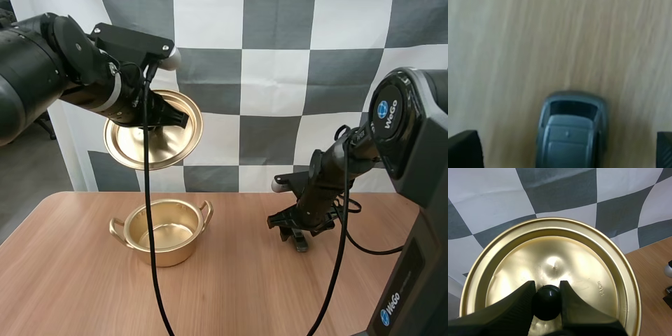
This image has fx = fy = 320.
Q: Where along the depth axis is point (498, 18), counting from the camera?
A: 137 mm.
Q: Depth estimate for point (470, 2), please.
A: 138 mm.
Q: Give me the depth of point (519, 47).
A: 136 mm.
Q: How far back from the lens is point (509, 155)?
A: 138 mm.
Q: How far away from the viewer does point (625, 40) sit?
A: 131 mm.
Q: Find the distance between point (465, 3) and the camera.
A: 138 mm.
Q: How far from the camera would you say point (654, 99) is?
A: 131 mm.
